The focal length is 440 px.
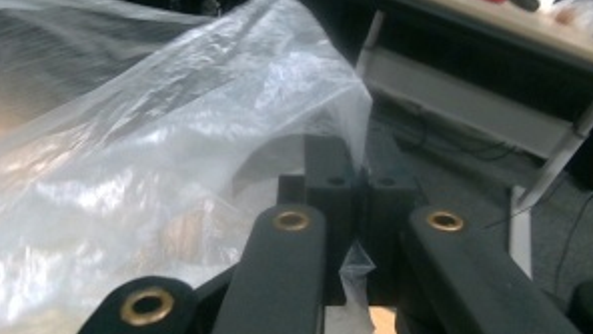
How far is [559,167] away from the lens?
1405 mm

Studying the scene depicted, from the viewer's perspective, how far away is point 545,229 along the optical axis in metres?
1.53

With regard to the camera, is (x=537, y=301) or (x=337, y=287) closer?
(x=537, y=301)

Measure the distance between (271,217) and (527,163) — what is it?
1995mm

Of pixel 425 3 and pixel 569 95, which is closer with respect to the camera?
pixel 425 3

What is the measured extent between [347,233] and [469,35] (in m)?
0.85

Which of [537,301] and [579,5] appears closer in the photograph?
[537,301]

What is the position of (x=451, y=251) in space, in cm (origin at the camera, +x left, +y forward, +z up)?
(-2.3, 6.6, -1.3)

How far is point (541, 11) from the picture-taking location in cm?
101.8

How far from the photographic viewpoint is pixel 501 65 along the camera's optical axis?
4.556 ft

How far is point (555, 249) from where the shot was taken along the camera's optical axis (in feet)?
4.81

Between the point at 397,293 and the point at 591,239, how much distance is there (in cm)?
180.9

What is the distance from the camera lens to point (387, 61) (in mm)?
1502

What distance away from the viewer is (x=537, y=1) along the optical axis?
3.220 ft

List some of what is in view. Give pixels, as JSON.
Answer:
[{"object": "bag film", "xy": [185, 149]}]

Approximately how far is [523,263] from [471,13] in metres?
0.86

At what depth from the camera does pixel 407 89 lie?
5.041 feet

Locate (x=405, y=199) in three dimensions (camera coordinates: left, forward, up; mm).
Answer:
(-20, 81, -6)
